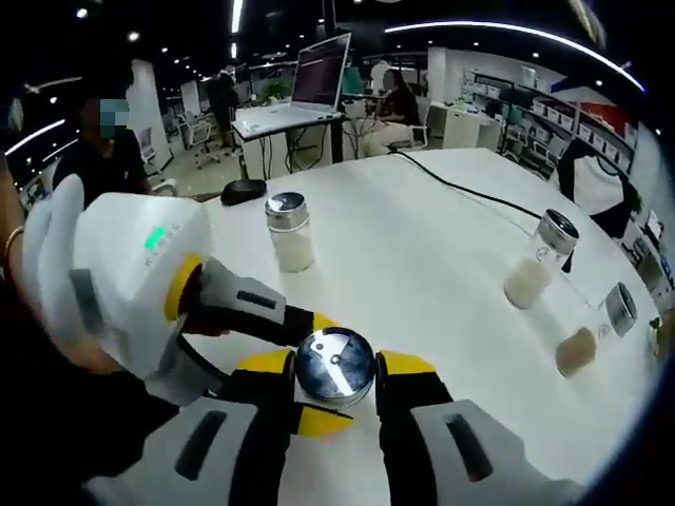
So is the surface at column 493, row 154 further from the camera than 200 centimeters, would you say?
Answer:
No
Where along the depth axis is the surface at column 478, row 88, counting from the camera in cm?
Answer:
322.7 centimeters
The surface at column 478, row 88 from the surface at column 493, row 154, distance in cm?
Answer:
494.2 centimeters
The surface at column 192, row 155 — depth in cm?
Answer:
373.1 centimeters
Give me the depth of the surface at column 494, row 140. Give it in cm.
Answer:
269.3 centimeters
